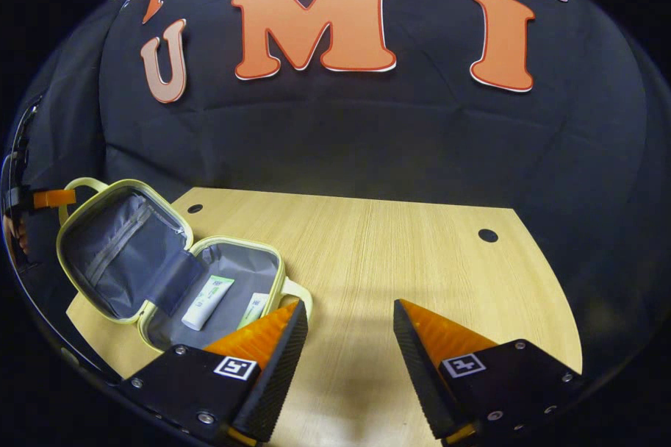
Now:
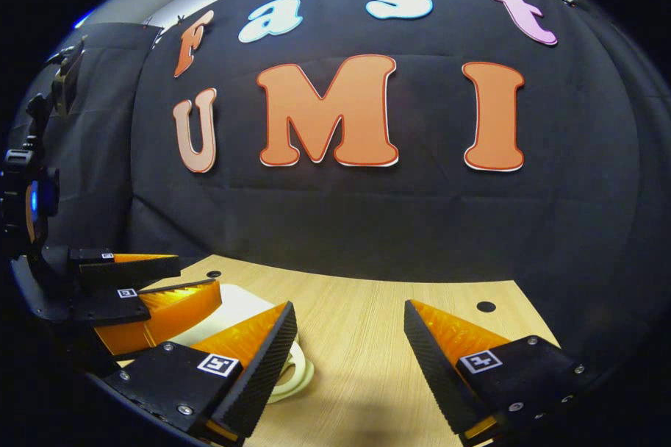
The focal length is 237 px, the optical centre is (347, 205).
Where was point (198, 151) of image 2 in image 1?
[167, 81]
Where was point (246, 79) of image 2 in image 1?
[220, 3]
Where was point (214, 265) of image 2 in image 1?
[196, 198]
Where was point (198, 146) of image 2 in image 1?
[168, 76]
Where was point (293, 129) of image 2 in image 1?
[273, 39]
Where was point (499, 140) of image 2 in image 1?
[508, 60]
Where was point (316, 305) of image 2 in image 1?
[306, 232]
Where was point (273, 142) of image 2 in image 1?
[250, 56]
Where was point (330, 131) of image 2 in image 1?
[316, 37]
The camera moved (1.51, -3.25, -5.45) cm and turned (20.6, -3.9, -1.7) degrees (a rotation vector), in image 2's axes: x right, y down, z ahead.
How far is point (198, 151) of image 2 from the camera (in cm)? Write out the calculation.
Same point in image 1: (167, 81)
Lens distortion: too large to triangulate
Depth by eye: about 64.9 cm
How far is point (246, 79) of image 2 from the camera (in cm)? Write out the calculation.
Same point in image 1: (220, 3)
Lens distortion: too large to triangulate
Depth by eye: about 53.3 cm
